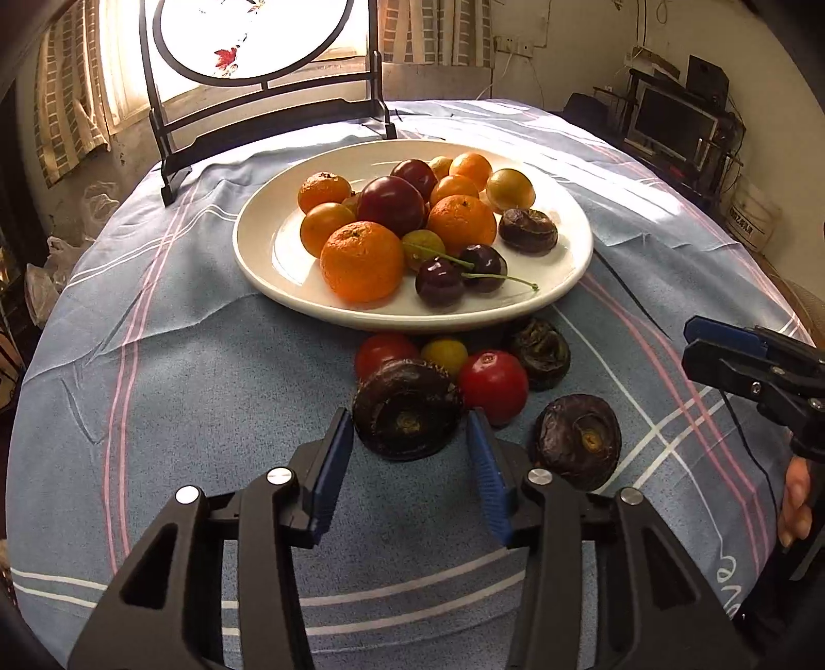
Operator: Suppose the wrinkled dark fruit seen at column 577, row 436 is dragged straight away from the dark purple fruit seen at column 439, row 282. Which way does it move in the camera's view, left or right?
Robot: right
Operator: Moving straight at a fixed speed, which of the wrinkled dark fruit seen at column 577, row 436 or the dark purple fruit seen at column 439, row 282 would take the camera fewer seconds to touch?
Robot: the wrinkled dark fruit
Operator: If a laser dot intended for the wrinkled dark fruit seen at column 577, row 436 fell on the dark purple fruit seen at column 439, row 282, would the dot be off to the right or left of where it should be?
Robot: left
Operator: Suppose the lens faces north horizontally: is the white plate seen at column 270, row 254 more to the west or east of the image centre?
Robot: west
